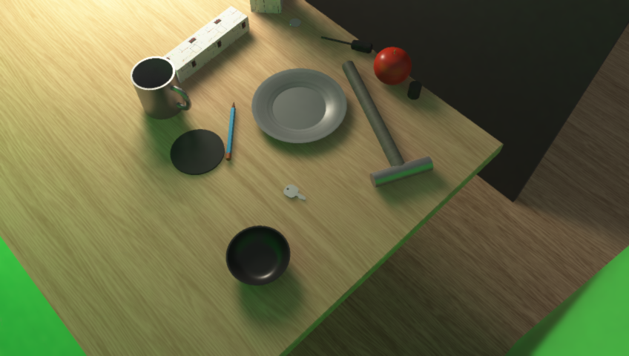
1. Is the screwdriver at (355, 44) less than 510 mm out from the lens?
No
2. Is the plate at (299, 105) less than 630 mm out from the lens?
No
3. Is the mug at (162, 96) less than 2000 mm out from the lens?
Yes
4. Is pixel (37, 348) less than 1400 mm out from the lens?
Yes
